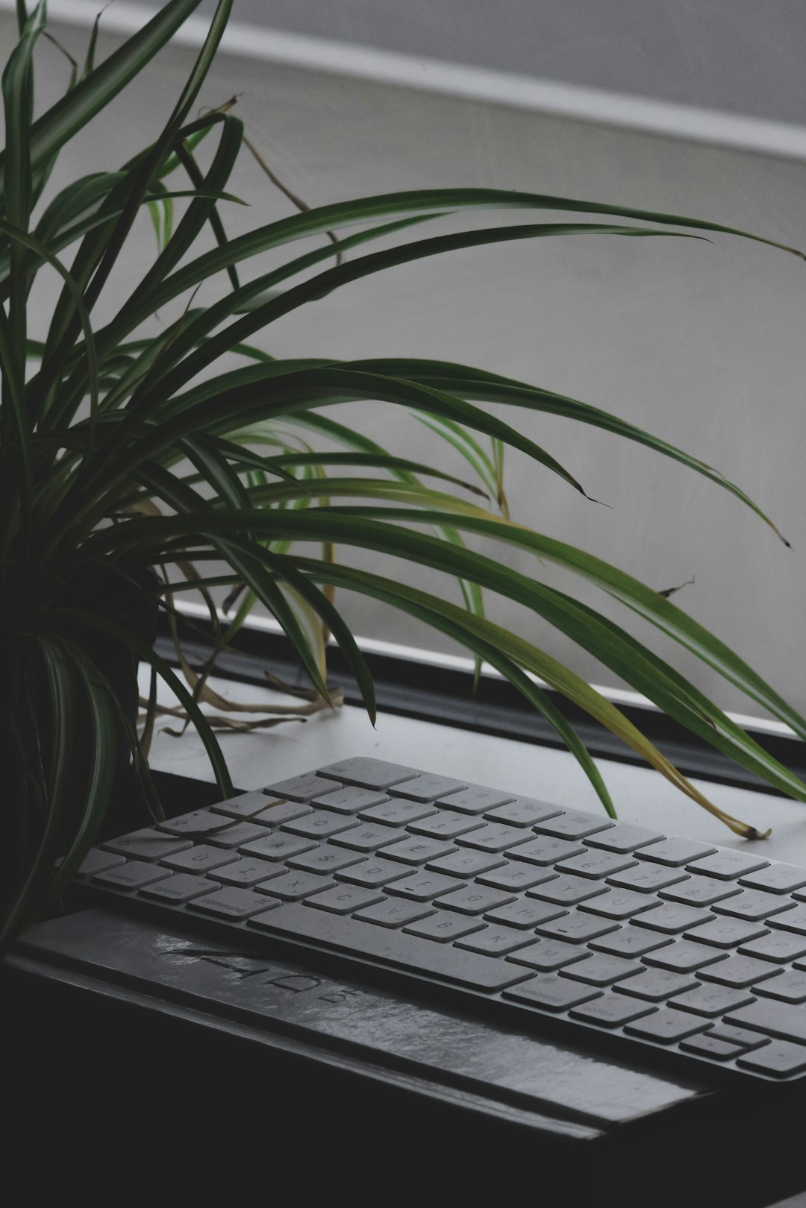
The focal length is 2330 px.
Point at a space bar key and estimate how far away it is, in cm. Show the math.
Position in the image: (389, 946)
Edges: (257, 915), (522, 980)
Apparent span = √((522 - 257)² + (980 - 915)²) = 273 px
Actual span ≈ 8.0 cm
Depth = focal length · actual span / apparent span = 2330 · 8.0 / 273 = 68.3 cm
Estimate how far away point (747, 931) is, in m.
0.690
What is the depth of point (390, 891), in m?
0.725
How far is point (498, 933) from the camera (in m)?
0.690
